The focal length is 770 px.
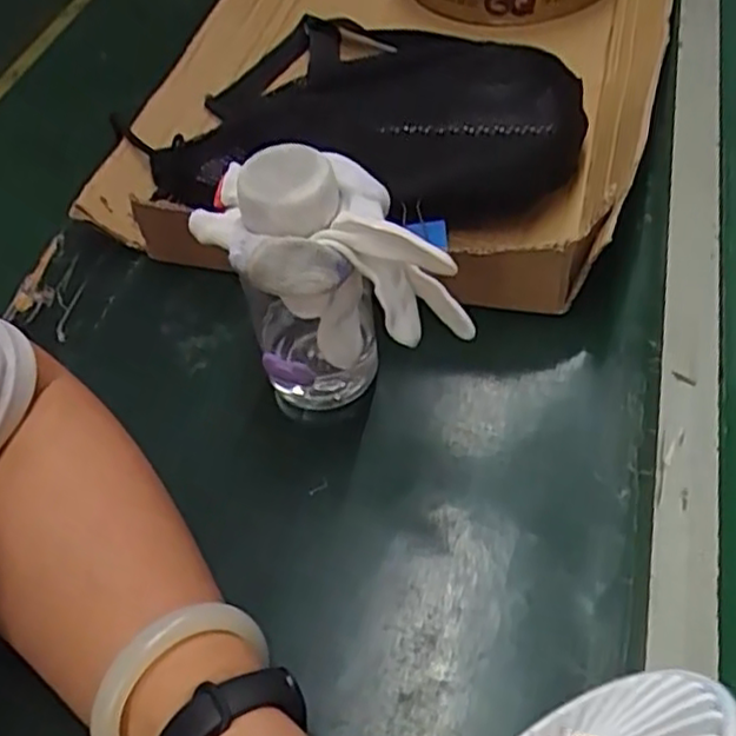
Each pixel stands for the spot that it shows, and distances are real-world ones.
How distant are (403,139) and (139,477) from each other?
0.27 meters

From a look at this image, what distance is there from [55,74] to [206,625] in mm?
1655

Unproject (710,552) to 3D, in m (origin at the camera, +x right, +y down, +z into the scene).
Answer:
(0.164, 0.088, 0.372)

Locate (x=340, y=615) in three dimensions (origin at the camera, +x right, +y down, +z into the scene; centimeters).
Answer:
(-1.3, 11.7, 36.4)

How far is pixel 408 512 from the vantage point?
1.299 ft

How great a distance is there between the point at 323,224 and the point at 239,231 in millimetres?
40

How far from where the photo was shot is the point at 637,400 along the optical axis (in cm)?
42.2

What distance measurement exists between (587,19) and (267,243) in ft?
1.42

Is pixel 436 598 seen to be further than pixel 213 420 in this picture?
No

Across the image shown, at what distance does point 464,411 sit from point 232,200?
170 mm

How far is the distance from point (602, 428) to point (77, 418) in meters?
0.27

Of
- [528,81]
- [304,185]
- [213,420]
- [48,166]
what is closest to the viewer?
[304,185]

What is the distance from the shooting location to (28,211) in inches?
63.78

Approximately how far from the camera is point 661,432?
41.2cm

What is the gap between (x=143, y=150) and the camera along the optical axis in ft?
1.76

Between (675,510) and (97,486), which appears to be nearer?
(97,486)

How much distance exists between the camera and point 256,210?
13.02 inches

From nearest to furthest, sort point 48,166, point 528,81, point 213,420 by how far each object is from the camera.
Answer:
point 213,420 → point 528,81 → point 48,166

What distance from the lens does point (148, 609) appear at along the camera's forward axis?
0.30 meters

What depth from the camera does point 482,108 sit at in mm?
501

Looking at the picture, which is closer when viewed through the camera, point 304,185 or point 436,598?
point 304,185

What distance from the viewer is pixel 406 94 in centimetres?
50.1

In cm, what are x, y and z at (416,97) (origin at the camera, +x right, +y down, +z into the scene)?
(3.1, -17.7, 50.4)
